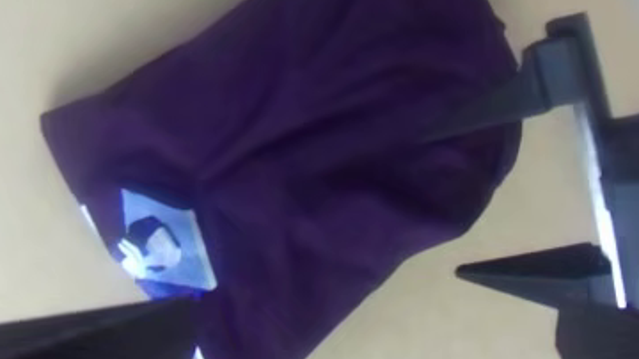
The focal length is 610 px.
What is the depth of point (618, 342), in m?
0.086
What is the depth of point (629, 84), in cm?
64.9
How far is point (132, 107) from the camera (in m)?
0.304
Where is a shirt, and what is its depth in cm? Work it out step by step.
Pixel: (313, 112)
Edge pixels: (227, 13), (393, 271)
Apparent span = √((393 - 227)² + (271 - 13)²) = 307 px
True span ≈ 17.9 cm
Depth = focal length × true span / apparent span = 610 × 17.9 / 307 = 35.6 cm
